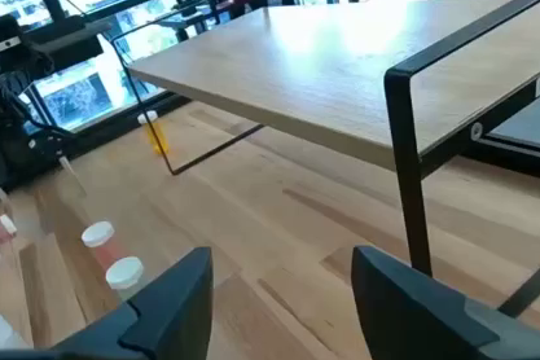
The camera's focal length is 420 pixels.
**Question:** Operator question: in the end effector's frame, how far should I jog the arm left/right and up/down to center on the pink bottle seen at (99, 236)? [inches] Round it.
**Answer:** Left 5in and down 4in

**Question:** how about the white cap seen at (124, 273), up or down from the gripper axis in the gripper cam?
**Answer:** Down

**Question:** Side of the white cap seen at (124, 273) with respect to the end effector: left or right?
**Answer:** Left

